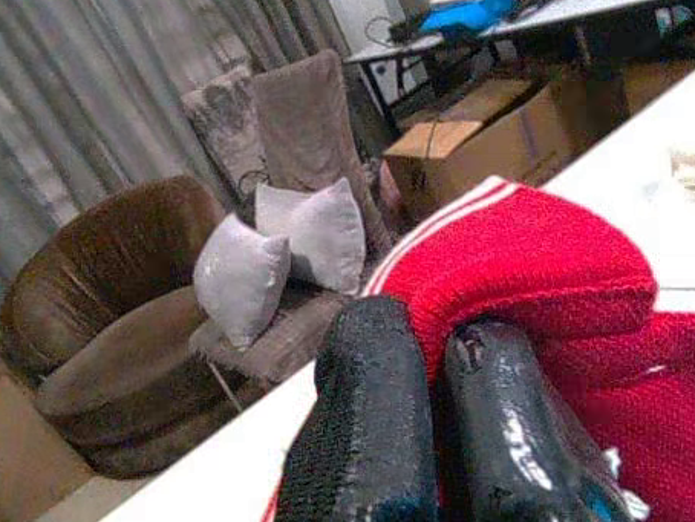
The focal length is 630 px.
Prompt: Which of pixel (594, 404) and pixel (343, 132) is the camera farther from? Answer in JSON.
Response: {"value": "pixel (343, 132)"}

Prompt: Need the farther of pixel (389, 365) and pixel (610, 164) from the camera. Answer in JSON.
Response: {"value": "pixel (610, 164)"}

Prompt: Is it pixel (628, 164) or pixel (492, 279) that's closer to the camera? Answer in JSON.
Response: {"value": "pixel (492, 279)"}

